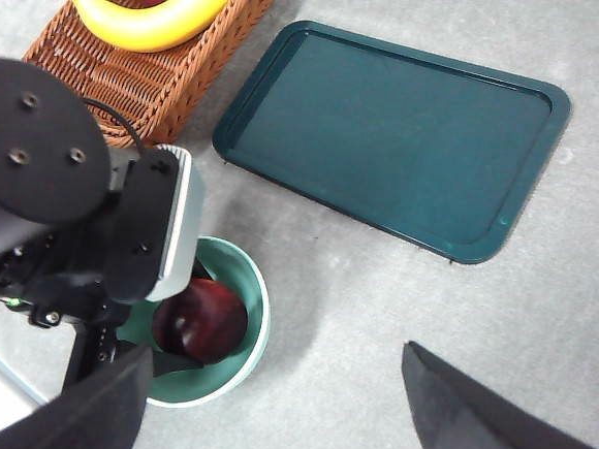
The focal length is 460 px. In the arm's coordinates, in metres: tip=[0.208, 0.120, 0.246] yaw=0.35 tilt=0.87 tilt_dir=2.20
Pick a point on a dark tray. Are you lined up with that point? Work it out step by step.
Dark tray: pixel (392, 135)
Spot straight below the gripper: (375, 430)
Offset right in the image ≈ 0.036 m
Offset up in the image ≈ 0.226 m
Image right, in the arm's axes = (cos(yaw), sin(yaw)) = (cos(0.35), sin(0.35)) = (0.939, 0.343)
Image up, in the arm's axes = (-sin(yaw), cos(yaw)) = (-0.343, 0.939)
Move = offset right · image right + offset up · image up = 0.036 · (0.939, 0.343) + 0.226 · (-0.343, 0.939) = (-0.044, 0.225) m
New position = tip + move = (0.208, 0.120) + (-0.044, 0.225) = (0.164, 0.345) m
Length of the move = √((-0.044)² + 0.225²) = 0.229 m
Lined up (within 0.02 m)? 0.229 ≥ 0.02, so no
